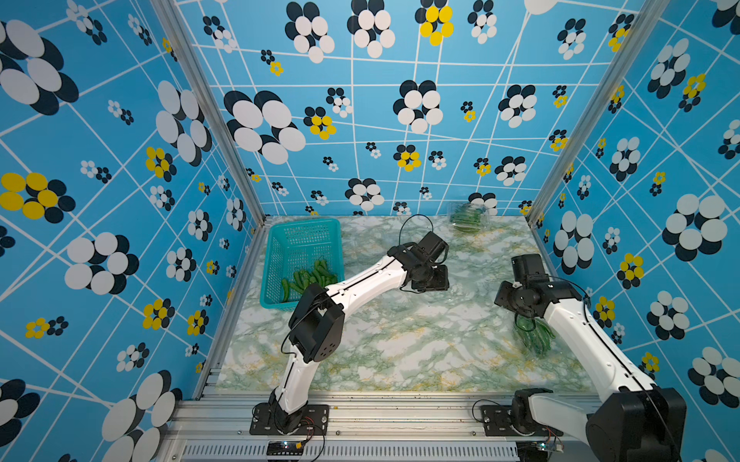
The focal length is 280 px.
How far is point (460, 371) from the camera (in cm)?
83.6
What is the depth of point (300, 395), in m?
0.63
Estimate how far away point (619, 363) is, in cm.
43.9
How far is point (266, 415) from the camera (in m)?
0.75
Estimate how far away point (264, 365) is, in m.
0.85
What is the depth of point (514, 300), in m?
0.70
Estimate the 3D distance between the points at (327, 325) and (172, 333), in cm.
53.4
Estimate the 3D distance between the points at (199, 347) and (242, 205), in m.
0.54
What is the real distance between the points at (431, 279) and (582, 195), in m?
0.65
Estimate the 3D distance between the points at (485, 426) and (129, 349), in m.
0.87
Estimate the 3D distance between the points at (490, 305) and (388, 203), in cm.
56.5
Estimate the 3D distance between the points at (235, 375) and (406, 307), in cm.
55.5
